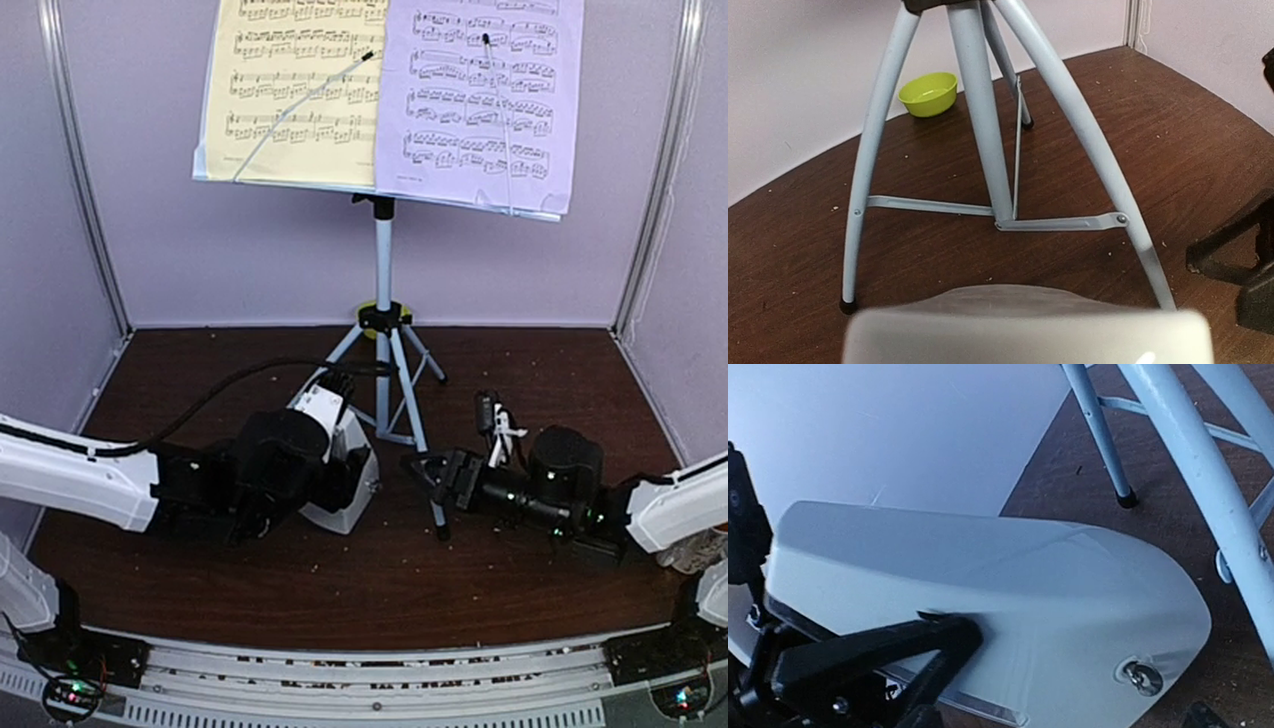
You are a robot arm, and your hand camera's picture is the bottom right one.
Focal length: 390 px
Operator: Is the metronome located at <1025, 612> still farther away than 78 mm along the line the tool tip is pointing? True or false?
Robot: false
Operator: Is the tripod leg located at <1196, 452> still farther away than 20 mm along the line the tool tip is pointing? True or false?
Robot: true
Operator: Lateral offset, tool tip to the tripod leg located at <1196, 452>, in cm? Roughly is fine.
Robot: 4 cm right
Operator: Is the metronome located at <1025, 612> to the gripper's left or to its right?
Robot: left
